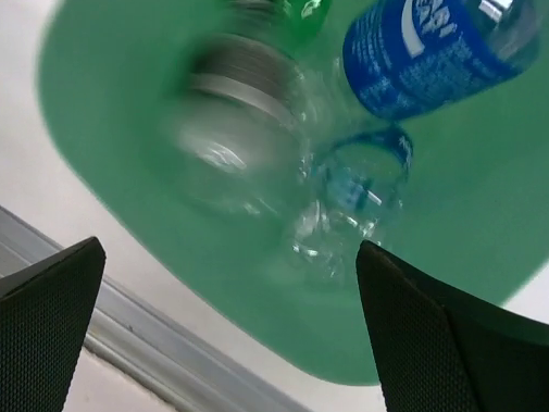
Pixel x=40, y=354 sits 4.1 inches from the camera.
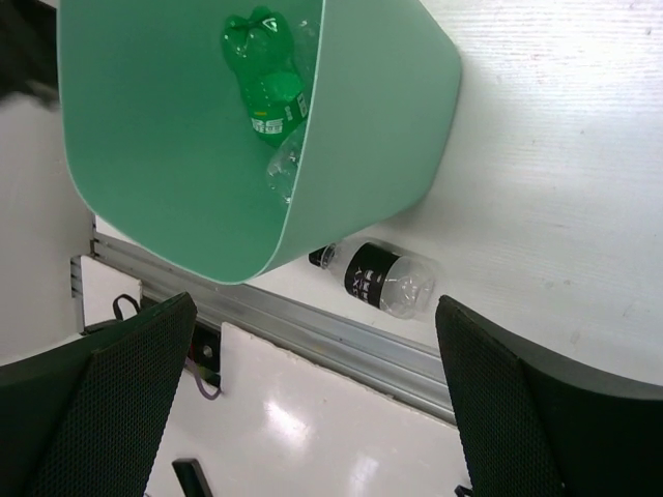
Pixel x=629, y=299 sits 13.5 inches from the camera.
